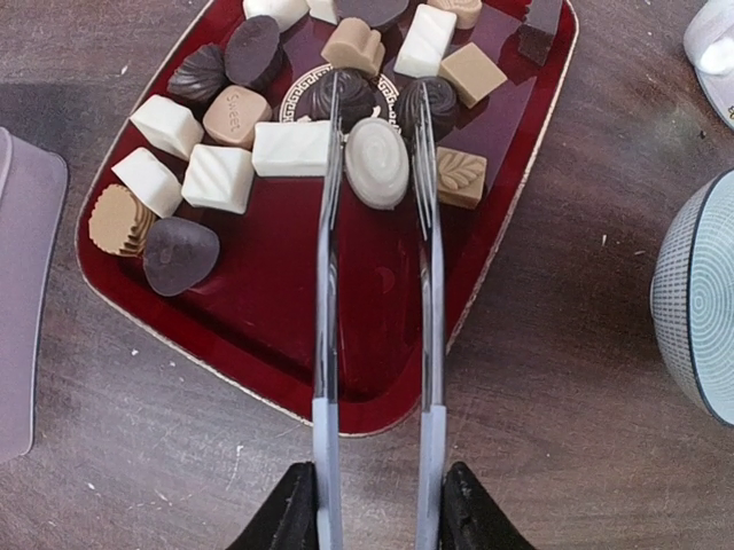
Q: Compare the depth of the red tray seen at <264, 309> and the spot at <259, 533>. Which is farther?
A: It's the red tray seen at <264, 309>.
Q: Give me the depth of the chocolate seen at <376, 162>.
A: I'd estimate 142 millimetres.
Q: What is the distance between the camera and the spot at <475, 133>?
A: Somewhere near 165 millimetres.
Q: Would the spot at <582, 158> be more than 100 millimetres from the camera in this shot? Return a boolean.
A: True
Q: What's the z-distance of the spot at <54, 415> from the camera?
A: Roughly 154 millimetres.
Q: How far off is the spot at <475, 133> from the red tray seen at <264, 309>?
A: Close to 121 millimetres.
Q: Say whether the spot at <54, 288> is located less than 260 millimetres from the camera that shot this. Return a boolean.
A: True
Q: Give me the depth of the spot at <172, 507>.
A: The camera is 153 millimetres from the spot at <172, 507>.
